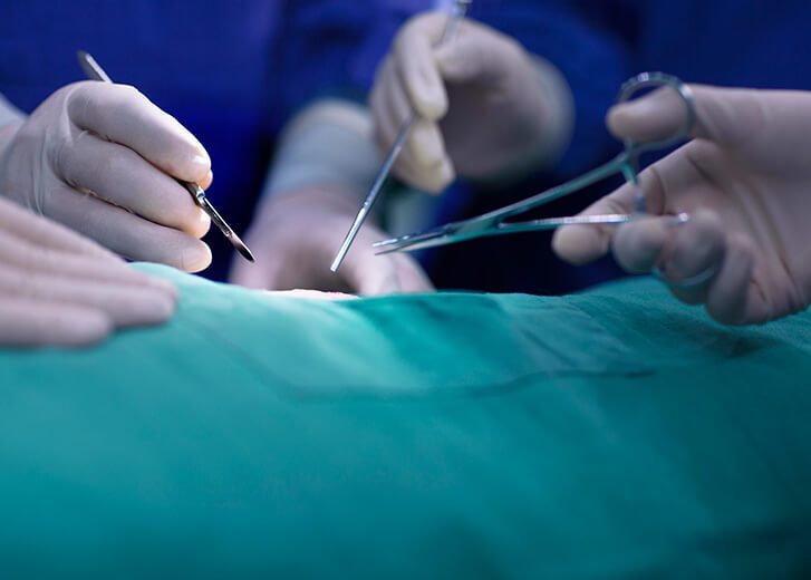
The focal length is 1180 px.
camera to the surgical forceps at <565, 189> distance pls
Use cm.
46.7
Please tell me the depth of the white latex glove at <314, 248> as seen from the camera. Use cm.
73.1
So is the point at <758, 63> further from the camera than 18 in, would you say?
Yes
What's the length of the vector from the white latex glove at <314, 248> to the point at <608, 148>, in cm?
30.0
